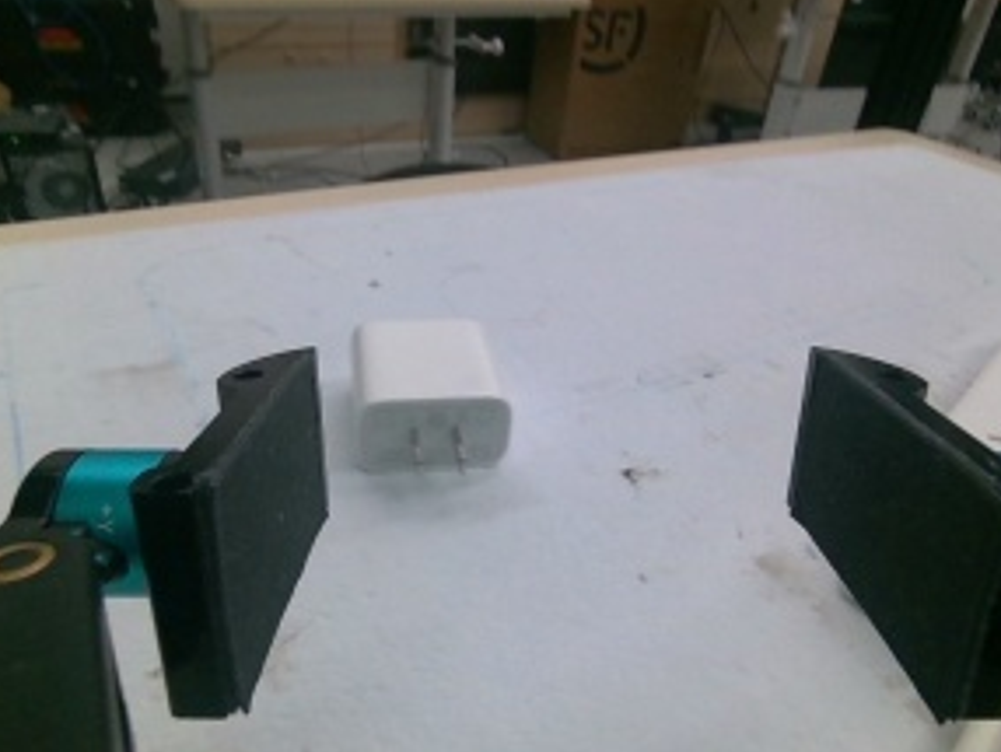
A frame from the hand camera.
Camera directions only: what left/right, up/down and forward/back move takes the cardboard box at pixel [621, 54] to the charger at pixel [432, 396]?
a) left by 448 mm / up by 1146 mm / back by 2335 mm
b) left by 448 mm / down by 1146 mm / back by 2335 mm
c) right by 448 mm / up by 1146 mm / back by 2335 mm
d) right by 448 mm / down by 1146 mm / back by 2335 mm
b
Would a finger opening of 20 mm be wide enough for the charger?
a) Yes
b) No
b
